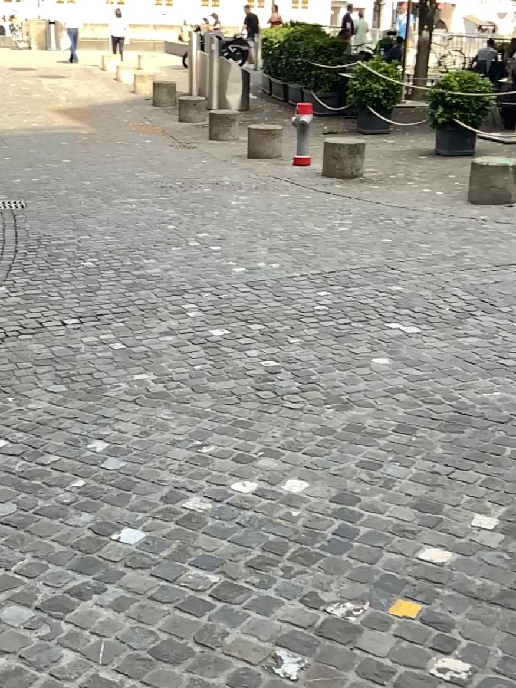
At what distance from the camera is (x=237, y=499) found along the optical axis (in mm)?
3294

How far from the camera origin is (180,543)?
9.81ft

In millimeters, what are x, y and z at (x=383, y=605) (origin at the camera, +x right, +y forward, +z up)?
(356, 2631, -740)

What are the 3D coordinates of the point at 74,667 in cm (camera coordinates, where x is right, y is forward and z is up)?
(-47, 234, -83)

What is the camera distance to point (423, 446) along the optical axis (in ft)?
12.3

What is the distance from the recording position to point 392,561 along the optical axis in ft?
9.43

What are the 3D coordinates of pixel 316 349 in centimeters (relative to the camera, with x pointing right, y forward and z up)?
(31, 498, -3)

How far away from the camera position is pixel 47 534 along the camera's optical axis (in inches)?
120

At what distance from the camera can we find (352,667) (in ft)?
7.73

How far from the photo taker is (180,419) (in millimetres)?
4026

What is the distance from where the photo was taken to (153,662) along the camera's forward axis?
237 cm

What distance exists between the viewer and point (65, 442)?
12.5 ft
